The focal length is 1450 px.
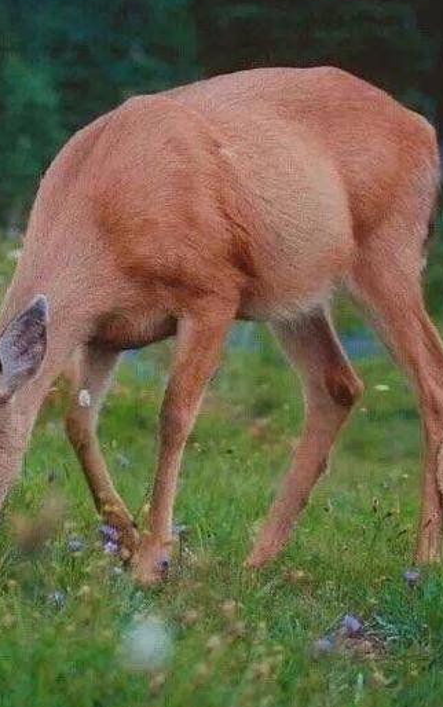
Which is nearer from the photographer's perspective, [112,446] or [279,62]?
[112,446]

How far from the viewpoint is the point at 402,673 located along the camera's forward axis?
170 inches

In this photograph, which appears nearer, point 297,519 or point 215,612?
point 215,612

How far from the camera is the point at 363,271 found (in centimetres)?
628

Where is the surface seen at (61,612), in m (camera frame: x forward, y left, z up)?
(3.99, 0.44, -0.70)

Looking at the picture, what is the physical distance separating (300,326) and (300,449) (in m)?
0.61

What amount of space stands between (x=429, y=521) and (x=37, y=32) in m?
33.3

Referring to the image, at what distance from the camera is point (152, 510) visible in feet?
17.5

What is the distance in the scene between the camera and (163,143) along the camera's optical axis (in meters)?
5.62

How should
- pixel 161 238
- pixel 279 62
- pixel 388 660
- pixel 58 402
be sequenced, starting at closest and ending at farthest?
pixel 388 660
pixel 161 238
pixel 58 402
pixel 279 62

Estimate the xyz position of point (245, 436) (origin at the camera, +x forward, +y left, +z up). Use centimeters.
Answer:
(871, -14, -49)

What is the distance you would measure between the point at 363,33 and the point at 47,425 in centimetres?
1494

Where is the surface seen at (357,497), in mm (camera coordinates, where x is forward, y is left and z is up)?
(7247, -667, -706)

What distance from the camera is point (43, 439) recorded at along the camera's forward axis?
753 cm

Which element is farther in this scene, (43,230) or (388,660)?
(43,230)

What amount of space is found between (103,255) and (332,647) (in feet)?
6.01

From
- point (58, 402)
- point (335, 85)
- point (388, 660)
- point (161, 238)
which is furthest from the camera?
point (58, 402)

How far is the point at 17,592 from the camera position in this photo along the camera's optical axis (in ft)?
13.4

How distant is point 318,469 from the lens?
628cm

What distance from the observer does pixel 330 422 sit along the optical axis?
6.48m

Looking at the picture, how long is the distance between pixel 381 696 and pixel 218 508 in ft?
8.45

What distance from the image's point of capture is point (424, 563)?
5.58m

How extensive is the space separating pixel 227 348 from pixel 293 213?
5.84 metres
